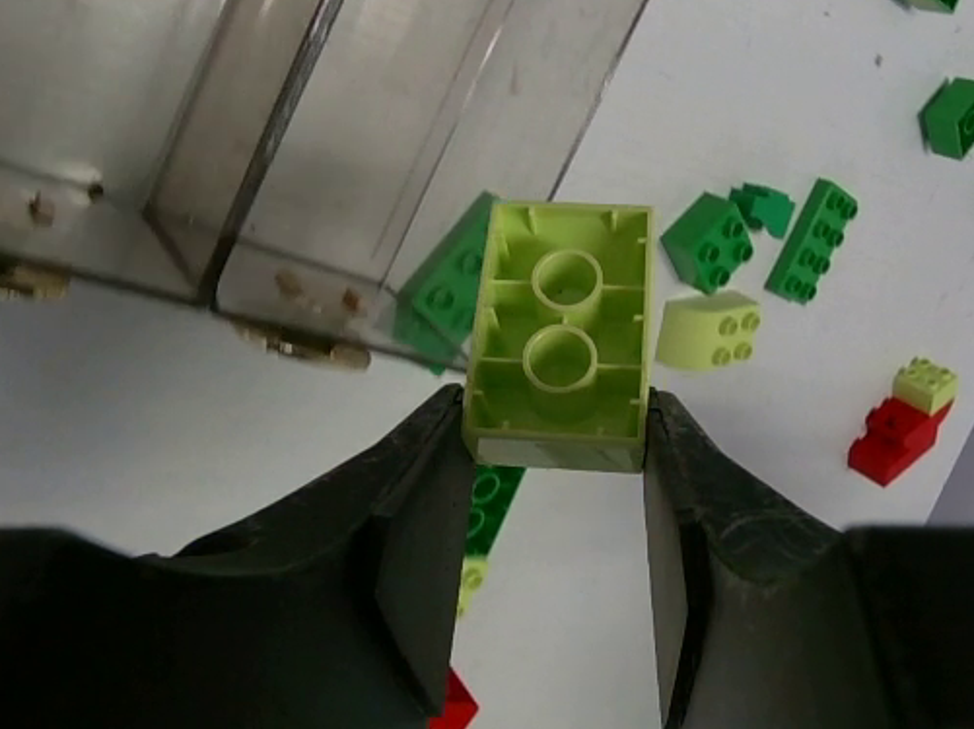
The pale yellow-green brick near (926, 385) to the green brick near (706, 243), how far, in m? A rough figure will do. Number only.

0.29

